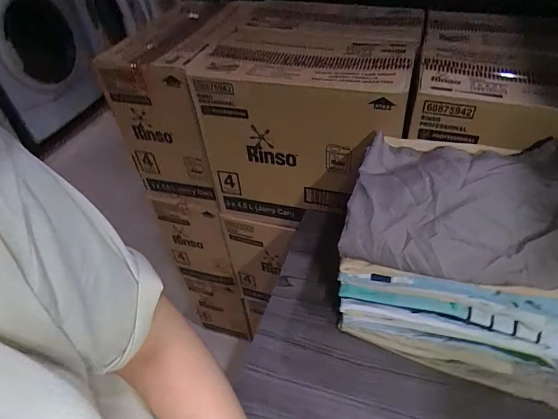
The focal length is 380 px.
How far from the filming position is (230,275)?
45.53 inches

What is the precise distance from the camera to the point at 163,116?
2.608 feet

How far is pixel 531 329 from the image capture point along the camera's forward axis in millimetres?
454

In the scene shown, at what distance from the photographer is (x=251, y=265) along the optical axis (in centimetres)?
102.4

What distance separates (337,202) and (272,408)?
0.420 meters

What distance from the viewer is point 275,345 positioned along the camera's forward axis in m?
0.590

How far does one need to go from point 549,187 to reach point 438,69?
0.280 m

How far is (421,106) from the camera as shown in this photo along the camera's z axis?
0.589 m

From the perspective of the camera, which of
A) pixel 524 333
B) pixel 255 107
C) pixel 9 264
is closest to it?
pixel 9 264

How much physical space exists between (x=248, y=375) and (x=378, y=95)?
475mm

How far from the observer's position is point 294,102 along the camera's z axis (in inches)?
26.10

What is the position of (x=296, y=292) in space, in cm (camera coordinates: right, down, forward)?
(3.1, 14.9, 67.0)

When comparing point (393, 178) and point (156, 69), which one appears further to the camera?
point (156, 69)

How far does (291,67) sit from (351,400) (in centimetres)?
56.7

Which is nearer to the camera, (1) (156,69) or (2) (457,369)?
(2) (457,369)

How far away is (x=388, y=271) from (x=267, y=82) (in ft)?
1.264

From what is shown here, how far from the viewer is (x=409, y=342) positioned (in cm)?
54.5

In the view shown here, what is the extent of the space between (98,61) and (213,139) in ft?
0.834

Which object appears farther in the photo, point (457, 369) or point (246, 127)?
point (246, 127)

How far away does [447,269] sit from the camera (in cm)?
44.2

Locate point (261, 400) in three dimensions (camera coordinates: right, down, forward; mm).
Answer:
(-24, 270, 526)

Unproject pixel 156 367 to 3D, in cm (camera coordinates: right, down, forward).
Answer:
(-10.7, 13.9, 33.4)

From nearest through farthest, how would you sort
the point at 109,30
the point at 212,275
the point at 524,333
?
the point at 524,333 < the point at 212,275 < the point at 109,30
